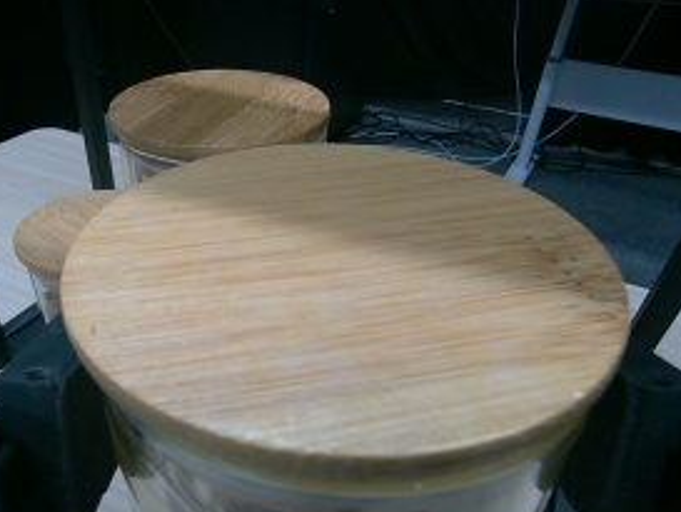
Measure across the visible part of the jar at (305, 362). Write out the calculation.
Physical size ≈ 5.9 cm
Opposite edges: (83, 362), (619, 362)
Size in pixels = 619 - 83 = 536 px
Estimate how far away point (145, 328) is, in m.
0.06
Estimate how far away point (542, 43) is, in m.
1.73
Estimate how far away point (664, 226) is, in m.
1.60
